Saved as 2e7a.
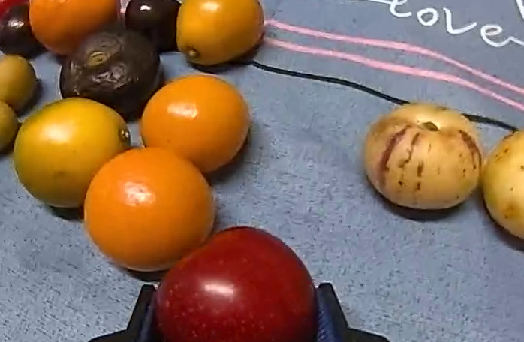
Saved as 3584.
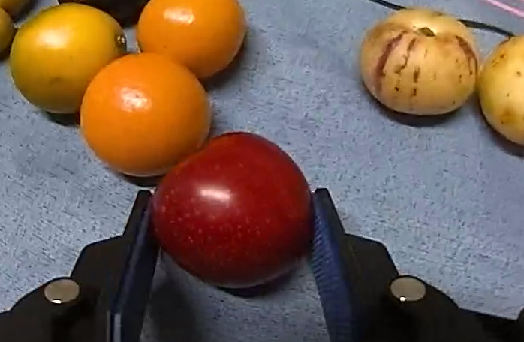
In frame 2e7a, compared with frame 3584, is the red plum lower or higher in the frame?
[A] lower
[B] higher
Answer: [A] lower
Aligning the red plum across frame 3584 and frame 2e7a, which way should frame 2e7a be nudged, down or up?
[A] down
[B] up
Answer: [B] up
